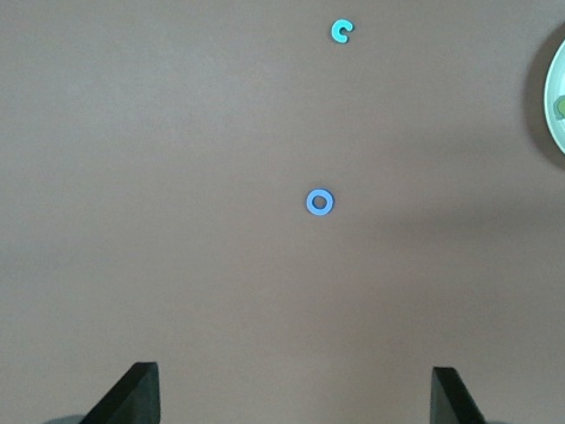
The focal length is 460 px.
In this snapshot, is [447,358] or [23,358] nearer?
[447,358]

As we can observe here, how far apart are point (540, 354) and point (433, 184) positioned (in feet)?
0.921

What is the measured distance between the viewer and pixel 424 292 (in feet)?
1.935

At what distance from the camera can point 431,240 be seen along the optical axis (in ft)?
1.884

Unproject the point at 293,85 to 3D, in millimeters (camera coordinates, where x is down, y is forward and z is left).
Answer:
(-150, 551, -14)

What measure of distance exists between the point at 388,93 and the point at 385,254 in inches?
7.89

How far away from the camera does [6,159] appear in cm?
60.5

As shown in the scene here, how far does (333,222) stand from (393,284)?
0.114m

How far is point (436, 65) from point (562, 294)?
33.9 centimetres

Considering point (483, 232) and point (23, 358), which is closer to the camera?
point (483, 232)

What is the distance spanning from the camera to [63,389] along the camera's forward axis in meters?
0.671

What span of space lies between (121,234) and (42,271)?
0.121 metres

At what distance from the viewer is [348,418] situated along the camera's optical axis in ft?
2.101

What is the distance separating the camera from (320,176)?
0.570 metres

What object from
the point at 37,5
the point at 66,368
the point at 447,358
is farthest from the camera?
the point at 66,368

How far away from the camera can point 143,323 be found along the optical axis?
63.7 cm

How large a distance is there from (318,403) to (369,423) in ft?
0.259

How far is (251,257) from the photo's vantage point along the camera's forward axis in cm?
60.2

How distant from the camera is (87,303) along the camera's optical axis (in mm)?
639

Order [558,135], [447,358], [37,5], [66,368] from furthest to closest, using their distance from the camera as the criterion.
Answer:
[66,368] > [447,358] > [37,5] > [558,135]

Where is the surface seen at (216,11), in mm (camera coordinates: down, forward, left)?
(-231, 541, 75)

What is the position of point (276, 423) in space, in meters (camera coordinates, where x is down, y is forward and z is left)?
(0.298, 0.653, 0.008)

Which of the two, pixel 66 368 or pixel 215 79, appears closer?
pixel 215 79
